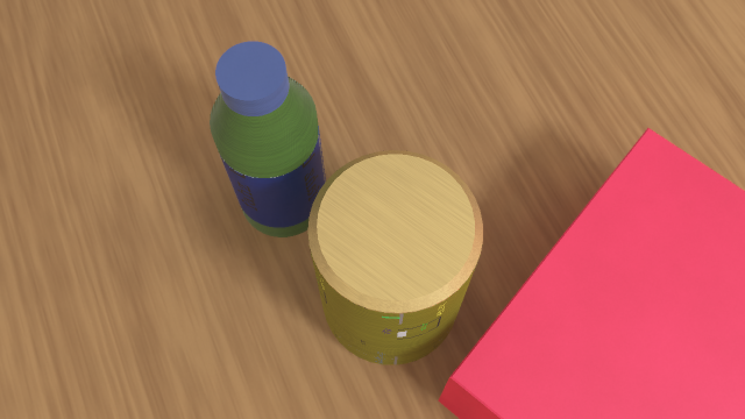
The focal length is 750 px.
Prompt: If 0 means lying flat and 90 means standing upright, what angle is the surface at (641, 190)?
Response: approx. 0 degrees

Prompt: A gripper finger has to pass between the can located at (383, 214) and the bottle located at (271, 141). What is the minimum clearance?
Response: approx. 25 mm

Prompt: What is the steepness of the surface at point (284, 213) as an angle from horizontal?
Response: approx. 90 degrees

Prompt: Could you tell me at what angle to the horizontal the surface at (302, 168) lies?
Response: approx. 90 degrees

